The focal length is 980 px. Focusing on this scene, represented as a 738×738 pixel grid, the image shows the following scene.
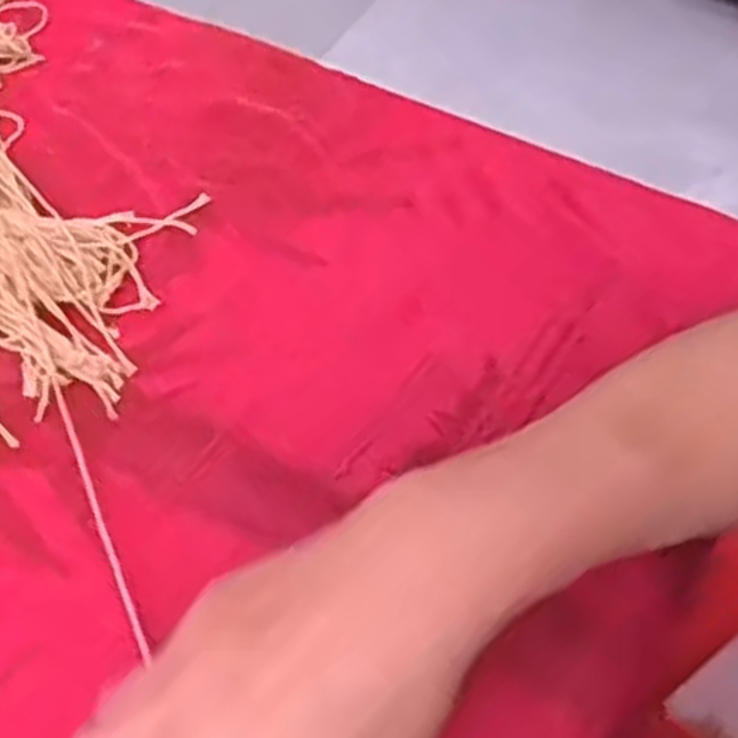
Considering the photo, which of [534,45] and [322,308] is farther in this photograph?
[534,45]

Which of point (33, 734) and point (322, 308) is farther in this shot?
point (322, 308)

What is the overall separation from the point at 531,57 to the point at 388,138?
5.046 feet

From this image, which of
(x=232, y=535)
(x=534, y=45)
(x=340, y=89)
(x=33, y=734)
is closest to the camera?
(x=33, y=734)

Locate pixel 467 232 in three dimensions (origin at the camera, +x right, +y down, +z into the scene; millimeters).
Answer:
(48, -68, 489)

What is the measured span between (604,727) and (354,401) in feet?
0.52

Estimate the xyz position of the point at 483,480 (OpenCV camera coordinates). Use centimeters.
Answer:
(3.3, 3.2, 29.9)

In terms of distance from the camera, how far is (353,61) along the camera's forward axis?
207.9 centimetres

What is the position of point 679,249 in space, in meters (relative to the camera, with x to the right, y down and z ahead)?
(0.144, -0.058, 0.478)

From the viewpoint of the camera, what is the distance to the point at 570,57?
1.91 meters

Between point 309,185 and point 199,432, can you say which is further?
point 309,185

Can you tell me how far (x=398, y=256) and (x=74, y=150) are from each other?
192 millimetres

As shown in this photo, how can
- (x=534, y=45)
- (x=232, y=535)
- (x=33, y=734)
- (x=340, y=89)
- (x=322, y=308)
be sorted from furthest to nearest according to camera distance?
(x=534, y=45) → (x=340, y=89) → (x=322, y=308) → (x=232, y=535) → (x=33, y=734)

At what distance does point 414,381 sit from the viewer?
1.454ft

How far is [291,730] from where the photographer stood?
10.94 inches

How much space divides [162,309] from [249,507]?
0.358ft

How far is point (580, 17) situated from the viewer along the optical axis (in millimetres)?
1855

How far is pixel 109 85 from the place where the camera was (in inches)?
21.65

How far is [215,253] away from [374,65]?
1.70 metres

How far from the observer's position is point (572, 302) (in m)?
0.46

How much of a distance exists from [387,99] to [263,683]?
0.36m

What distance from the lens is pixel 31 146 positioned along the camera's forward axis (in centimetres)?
51.6

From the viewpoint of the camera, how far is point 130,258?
0.47 m
